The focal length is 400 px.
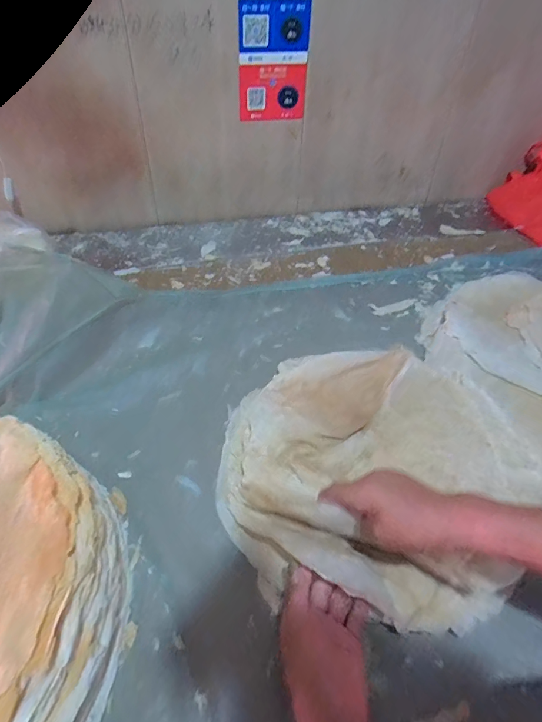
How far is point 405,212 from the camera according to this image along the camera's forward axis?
3.863 ft

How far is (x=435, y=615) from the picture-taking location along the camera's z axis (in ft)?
1.481

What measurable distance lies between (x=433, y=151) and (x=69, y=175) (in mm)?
1016

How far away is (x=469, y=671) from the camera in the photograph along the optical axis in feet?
1.398

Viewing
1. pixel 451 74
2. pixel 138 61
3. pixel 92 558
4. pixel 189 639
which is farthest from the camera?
pixel 451 74

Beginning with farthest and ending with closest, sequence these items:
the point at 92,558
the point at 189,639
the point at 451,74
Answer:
the point at 451,74 > the point at 189,639 > the point at 92,558

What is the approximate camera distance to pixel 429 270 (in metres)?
0.919

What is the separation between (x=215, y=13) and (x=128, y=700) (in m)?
1.126

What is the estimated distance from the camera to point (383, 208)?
116.6 centimetres

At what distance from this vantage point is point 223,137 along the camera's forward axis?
97.2 centimetres

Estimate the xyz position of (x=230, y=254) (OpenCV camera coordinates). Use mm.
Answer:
(-104, -272, 980)

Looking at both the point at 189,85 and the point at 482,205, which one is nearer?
the point at 189,85

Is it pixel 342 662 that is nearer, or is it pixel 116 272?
pixel 342 662

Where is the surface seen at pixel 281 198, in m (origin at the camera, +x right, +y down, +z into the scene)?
(0.028, -0.474, 1.111)

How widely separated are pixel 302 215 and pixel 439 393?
0.728 metres

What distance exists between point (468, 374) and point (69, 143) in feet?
3.321

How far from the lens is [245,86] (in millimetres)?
904

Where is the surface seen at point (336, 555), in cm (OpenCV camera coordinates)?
(6.7, 20.2, 46.0)

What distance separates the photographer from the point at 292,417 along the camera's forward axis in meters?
0.565

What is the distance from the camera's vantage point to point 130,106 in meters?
0.863

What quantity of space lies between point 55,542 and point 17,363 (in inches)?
13.91

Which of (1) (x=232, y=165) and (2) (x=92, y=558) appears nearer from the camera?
(2) (x=92, y=558)

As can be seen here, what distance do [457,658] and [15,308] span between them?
723 mm
